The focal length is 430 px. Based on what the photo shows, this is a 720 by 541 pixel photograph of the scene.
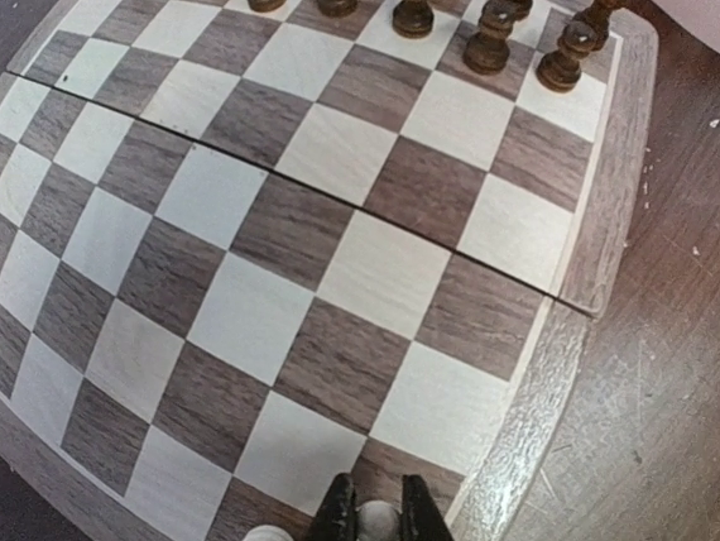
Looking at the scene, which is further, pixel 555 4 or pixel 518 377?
pixel 555 4

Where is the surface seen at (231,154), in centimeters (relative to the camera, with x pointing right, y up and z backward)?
(-4.2, 3.8, -13.2)

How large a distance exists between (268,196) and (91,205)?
0.226 feet

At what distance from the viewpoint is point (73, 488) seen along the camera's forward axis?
11.3cm

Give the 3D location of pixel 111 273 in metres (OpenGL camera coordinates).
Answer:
(-0.083, -0.001, -0.126)

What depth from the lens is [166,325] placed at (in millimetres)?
122

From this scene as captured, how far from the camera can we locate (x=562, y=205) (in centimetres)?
12.3

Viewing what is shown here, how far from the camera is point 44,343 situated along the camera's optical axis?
0.404 ft

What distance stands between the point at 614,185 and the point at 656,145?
6.2cm

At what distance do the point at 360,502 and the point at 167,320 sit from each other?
7.9 centimetres

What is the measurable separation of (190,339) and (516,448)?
0.333 feet

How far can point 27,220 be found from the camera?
0.133 metres

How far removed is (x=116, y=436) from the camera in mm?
116

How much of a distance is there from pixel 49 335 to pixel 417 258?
0.428 feet

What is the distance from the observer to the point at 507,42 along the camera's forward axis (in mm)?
138

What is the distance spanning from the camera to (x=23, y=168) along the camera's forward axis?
0.138m

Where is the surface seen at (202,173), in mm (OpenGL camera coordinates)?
(-52, 32, -131)

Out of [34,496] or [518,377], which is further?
[34,496]

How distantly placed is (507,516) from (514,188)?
10.0 centimetres

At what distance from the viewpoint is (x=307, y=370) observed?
0.117 m

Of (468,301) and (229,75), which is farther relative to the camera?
(229,75)
